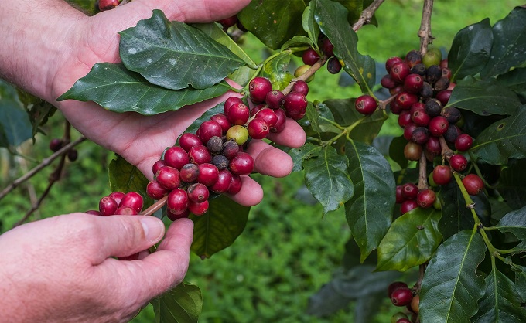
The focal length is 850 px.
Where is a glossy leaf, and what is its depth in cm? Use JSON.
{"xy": [134, 92], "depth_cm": 56.5}
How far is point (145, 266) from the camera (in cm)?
50.9
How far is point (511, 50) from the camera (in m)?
0.629
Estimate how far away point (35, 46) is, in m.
0.661
